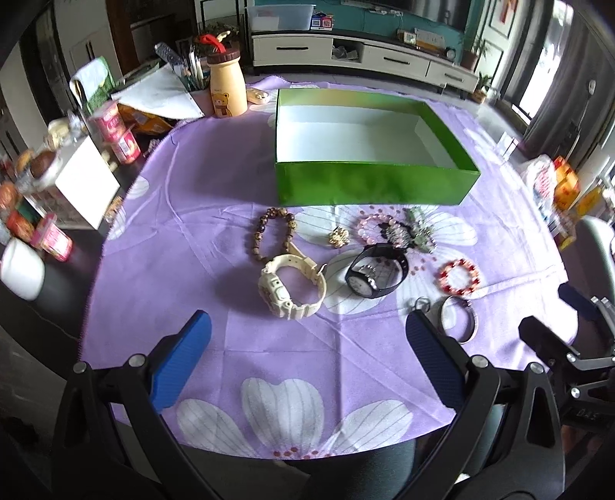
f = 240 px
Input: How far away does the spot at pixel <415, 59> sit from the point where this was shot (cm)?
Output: 134.1 centimetres
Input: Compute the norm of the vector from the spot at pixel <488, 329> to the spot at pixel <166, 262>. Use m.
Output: 0.404 metres
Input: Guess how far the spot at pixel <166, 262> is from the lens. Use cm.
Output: 24.6 centimetres
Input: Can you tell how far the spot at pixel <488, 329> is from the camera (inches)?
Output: 8.5 inches
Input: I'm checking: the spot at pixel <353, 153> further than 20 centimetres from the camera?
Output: yes
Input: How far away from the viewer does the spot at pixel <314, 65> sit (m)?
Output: 1.481 metres
